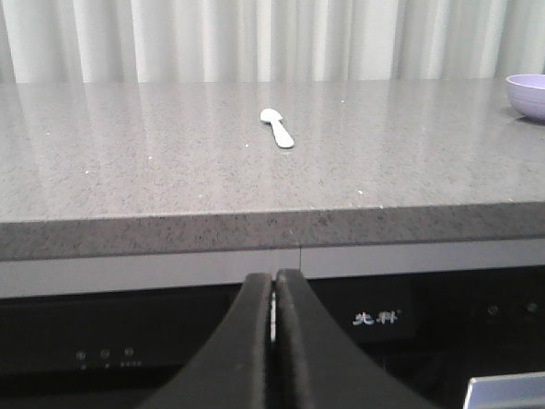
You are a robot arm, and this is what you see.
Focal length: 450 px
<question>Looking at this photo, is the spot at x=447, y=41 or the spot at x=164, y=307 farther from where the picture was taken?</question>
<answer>spot at x=447, y=41</answer>
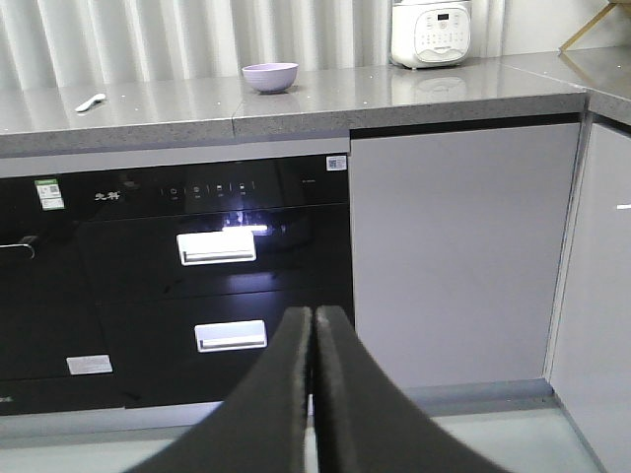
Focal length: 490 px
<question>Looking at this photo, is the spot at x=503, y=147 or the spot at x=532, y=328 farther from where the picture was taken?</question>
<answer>spot at x=532, y=328</answer>
